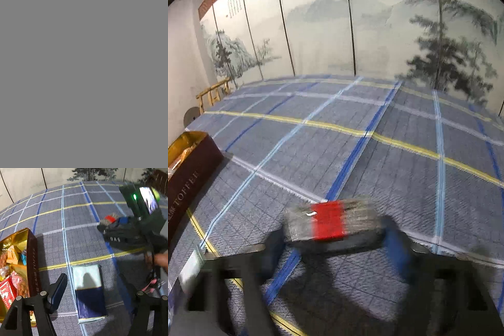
Input: Length of the straight line joining the blue-white packet at (89, 293) and the desk at (77, 221), in millimetres?
Output: Just about 203 mm.
Input: What is the distance between the camera and the desk at (77, 221), in millimetres?
Output: It's roughly 269 mm from the lens.
Input: Need depth of the blue-white packet at (89, 293) from the camera. (in millimetres)
Output: I'd say 166 mm.
Input: Give me the range from the camera to pixel (42, 262). (in millimetres)
Output: Somewhere near 214 mm.
Input: So how far away from us is pixel (70, 240) in this picture, in millimetres?
Output: Around 238 mm.
Input: Which has the lower depth value, pixel (149, 241) or pixel (71, 229)?
Output: Pixel (149, 241), it seems.
Input: Given 160 mm, is pixel (30, 223) nearer the camera than that? True or false?
Output: false
